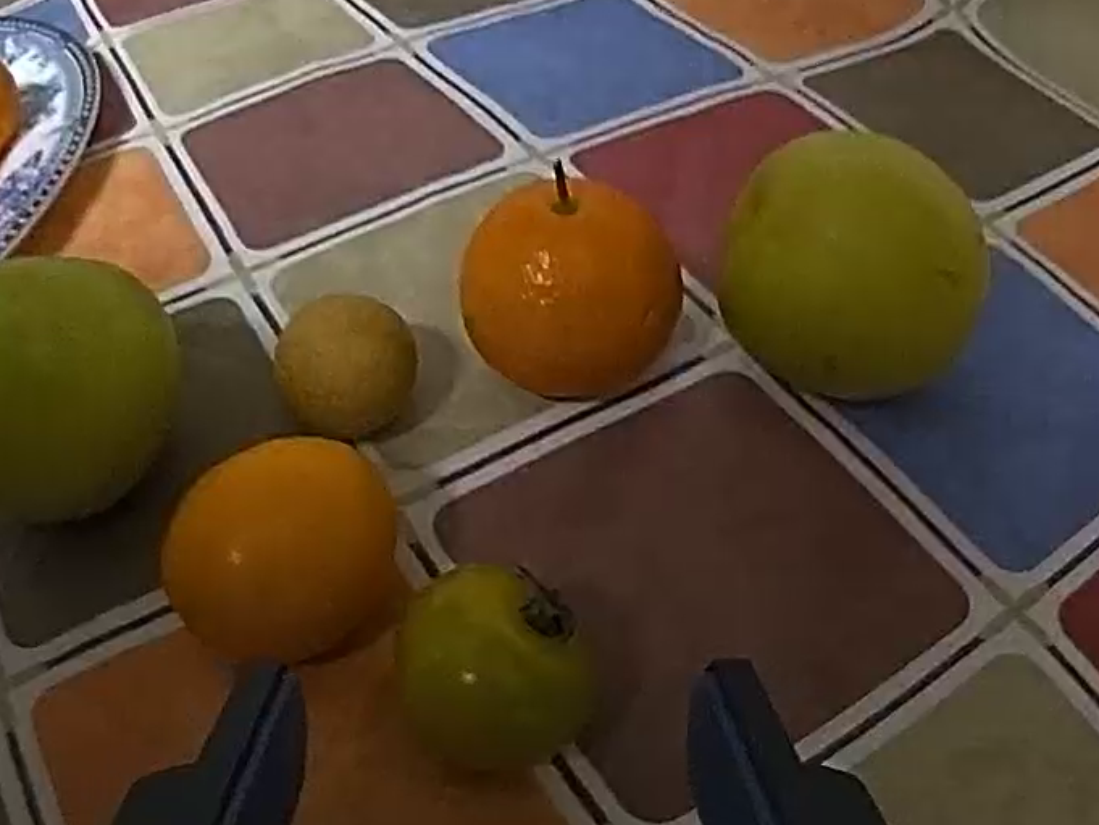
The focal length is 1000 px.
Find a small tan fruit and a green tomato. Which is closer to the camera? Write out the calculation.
Small tan fruit: at (341, 357), depth ~ 17.3 cm
Green tomato: at (494, 662), depth ~ 12.9 cm
Depths: 12.9 < 17.3
Answer: green tomato
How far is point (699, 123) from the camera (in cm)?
24.6
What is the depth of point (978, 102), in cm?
25.1
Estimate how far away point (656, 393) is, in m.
0.188
